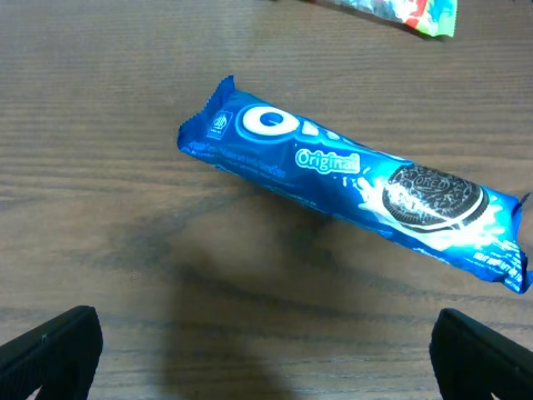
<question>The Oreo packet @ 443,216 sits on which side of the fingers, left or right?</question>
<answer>right</answer>
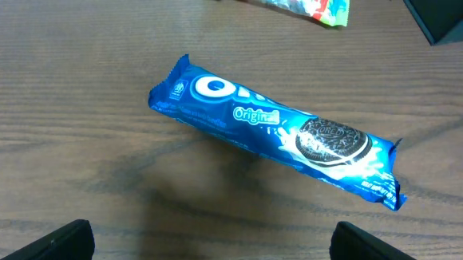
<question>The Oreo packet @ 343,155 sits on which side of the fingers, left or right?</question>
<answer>right</answer>
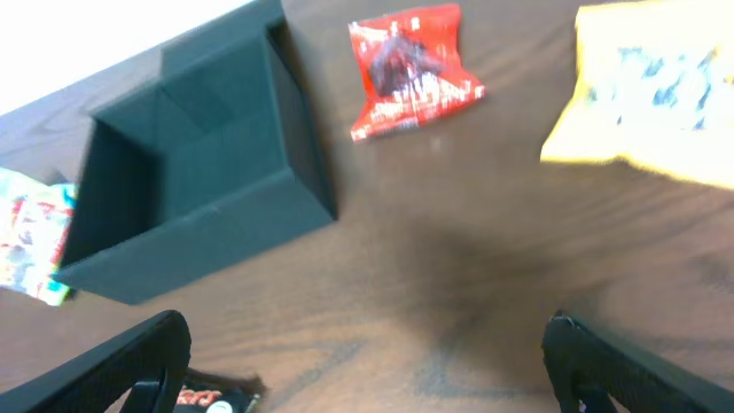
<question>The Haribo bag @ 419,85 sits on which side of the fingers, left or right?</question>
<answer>right</answer>
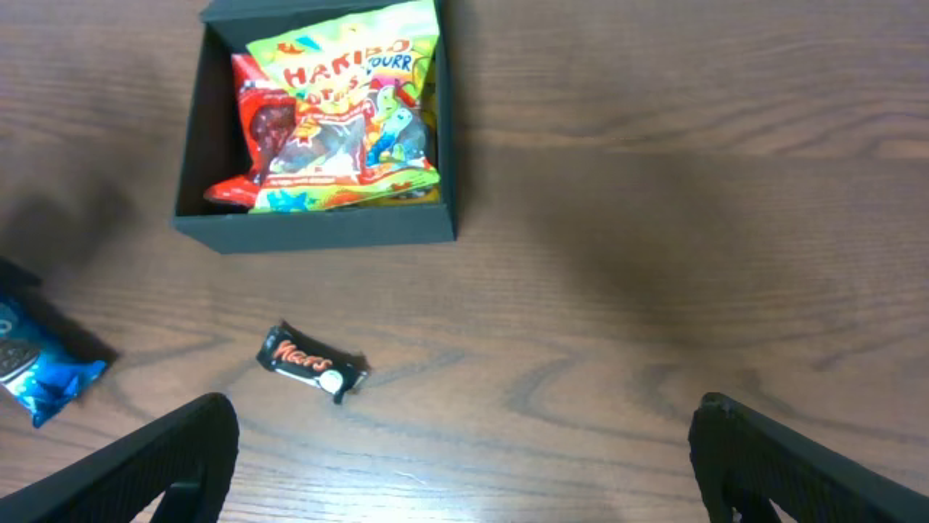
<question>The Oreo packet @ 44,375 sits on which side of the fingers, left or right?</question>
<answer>left</answer>
